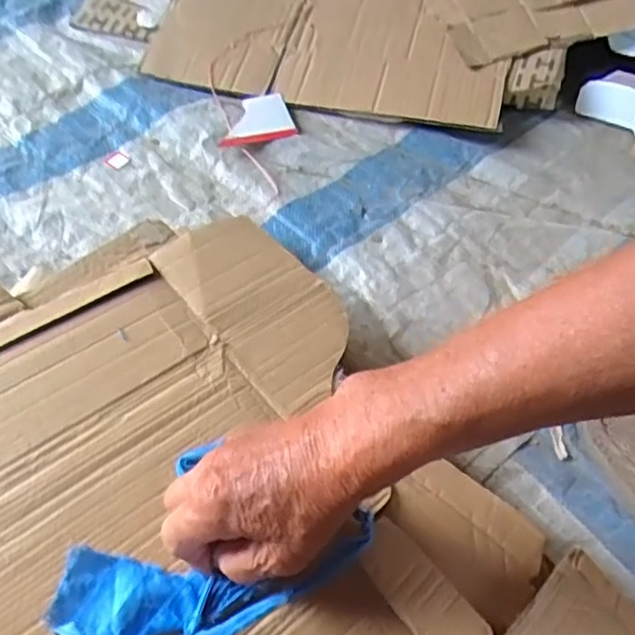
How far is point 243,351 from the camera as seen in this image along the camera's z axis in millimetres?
519

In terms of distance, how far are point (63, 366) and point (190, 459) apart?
131 millimetres

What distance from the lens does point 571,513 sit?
550 millimetres

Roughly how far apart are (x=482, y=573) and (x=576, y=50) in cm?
72.4

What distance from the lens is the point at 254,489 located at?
0.349 m

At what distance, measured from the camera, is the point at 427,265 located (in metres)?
0.709

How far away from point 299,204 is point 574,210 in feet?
1.072

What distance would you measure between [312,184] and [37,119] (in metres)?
0.387

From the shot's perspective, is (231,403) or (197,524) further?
(231,403)

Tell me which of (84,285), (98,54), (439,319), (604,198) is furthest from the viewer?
(98,54)

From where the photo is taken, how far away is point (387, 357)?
2.138ft

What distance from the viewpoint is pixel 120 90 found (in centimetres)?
87.1

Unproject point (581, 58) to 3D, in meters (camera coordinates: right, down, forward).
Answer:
(0.355, -0.348, 0.869)

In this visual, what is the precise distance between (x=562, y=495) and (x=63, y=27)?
95.5 centimetres

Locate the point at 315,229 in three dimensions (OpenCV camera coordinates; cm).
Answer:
(-0.3, -10.0, 73.2)

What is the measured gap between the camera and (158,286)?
0.548m

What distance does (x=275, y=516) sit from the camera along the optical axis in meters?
0.345

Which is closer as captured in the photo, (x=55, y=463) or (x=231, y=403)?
(x=55, y=463)

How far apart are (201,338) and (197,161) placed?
1.188 ft

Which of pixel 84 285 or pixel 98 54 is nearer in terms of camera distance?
pixel 84 285

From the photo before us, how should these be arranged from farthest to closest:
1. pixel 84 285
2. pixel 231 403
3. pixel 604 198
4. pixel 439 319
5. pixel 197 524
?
pixel 604 198
pixel 439 319
pixel 84 285
pixel 231 403
pixel 197 524

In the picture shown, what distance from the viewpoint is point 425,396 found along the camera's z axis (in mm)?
315

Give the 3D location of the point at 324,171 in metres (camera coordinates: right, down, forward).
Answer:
(0.008, -0.182, 0.804)
